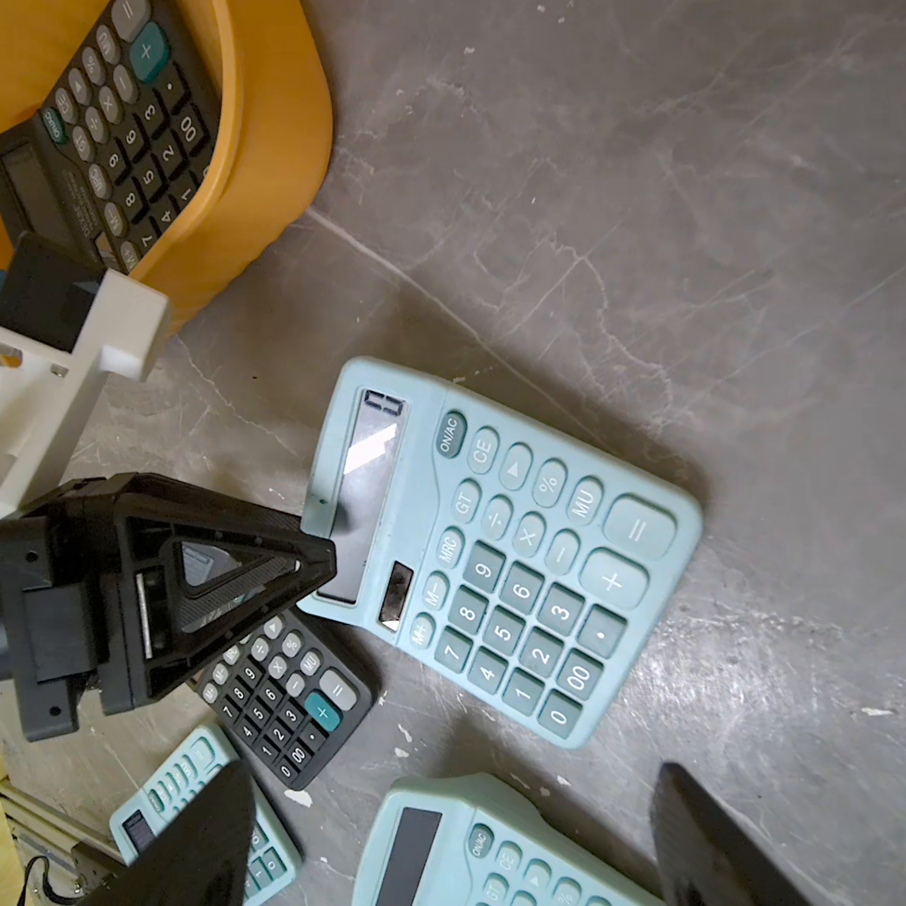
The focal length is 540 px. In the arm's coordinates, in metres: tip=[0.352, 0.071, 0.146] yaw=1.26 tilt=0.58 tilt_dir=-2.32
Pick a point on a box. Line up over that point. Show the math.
Box: pixel (275, 124)
Where the gripper would land: (621, 559)
Error right in the image ≈ -0.128 m
Error up in the image ≈ 0.148 m
Image right, in the arm's axes = (cos(yaw), sin(yaw)) = (cos(1.26), sin(1.26)) = (0.306, 0.952)
Image up, in the arm's axes = (-sin(yaw), cos(yaw)) = (-0.952, 0.306)
Move = error right · image right + error up · image up = -0.128 · (0.306, 0.952) + 0.148 · (-0.952, 0.306) = (-0.180, -0.077) m
Target = tip + move = (0.352, 0.071) + (-0.180, -0.077) = (0.172, -0.006) m
Distance to move = √((-0.180)² + (-0.077)²) = 0.196 m
Lined up before moving (within 0.02 m)? 0.196 ≥ 0.02, so no
